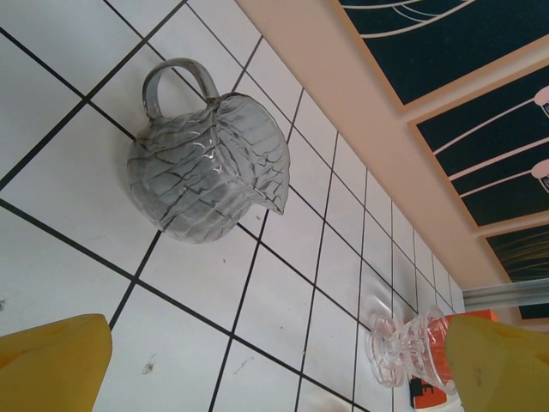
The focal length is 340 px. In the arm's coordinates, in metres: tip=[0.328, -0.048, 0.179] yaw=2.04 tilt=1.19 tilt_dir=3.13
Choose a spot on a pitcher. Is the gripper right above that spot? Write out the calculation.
Pitcher: at (202, 165)
Going straight down, the gripper lands at: (52, 361)
Offset right in the image ≈ 0.031 m
Offset up in the image ≈ 0.118 m
Image right, in the arm's axes = (cos(yaw), sin(yaw)) = (cos(2.04), sin(2.04)) = (-0.452, 0.892)
Image up, in the arm's axes = (-sin(yaw), cos(yaw)) = (-0.892, -0.452)
Move = offset right × image right + offset up × image up = 0.031 × (-0.452, 0.892) + 0.118 × (-0.892, -0.452) = (-0.119, -0.026) m
Goal = tip + move = (0.328, -0.048) + (-0.119, -0.026) = (0.209, -0.074) m
Distance to move = √((-0.119)² + (-0.026)²) = 0.122 m
Lined up (within 0.02 m)? 0.122 ≥ 0.02, so no
